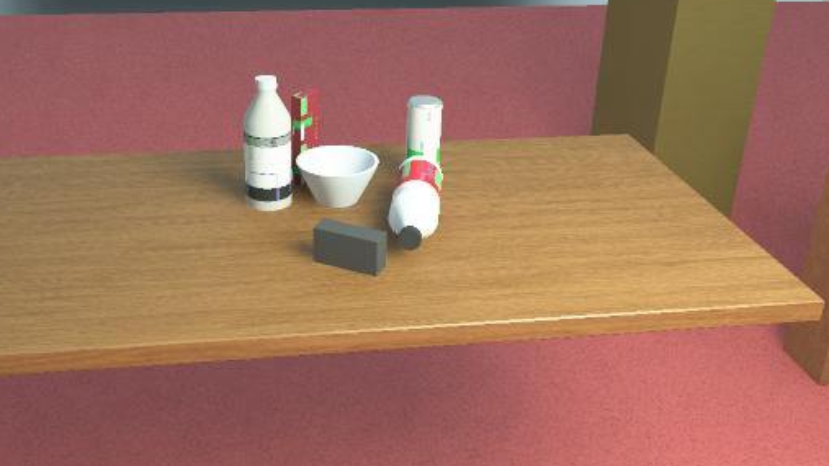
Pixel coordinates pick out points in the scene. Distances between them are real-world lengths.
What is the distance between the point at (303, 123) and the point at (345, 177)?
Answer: Approx. 5.3 inches
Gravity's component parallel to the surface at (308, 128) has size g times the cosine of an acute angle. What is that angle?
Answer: Approx. 0°
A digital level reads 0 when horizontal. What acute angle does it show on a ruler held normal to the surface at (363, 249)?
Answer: Approx. 1°
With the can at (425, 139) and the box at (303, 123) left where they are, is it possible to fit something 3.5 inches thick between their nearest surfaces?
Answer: Yes
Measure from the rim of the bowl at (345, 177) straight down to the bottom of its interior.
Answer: Approx. 2.4 inches
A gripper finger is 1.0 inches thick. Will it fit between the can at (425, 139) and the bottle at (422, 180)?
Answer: Yes
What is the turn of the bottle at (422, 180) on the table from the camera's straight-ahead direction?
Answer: Approx. 3°
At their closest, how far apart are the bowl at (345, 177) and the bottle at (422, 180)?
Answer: Approx. 1.3 inches
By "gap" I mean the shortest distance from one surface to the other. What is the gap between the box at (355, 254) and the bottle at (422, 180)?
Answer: Approx. 0.8 inches
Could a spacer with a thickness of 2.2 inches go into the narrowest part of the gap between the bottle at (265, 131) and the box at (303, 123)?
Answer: No
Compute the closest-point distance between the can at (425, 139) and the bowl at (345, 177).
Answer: Approx. 2.5 inches
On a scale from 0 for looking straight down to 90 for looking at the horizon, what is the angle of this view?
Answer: Approx. 63°
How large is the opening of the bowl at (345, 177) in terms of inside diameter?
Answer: Approx. 4.4 inches
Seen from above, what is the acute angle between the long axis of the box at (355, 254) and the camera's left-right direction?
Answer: Approx. 21°
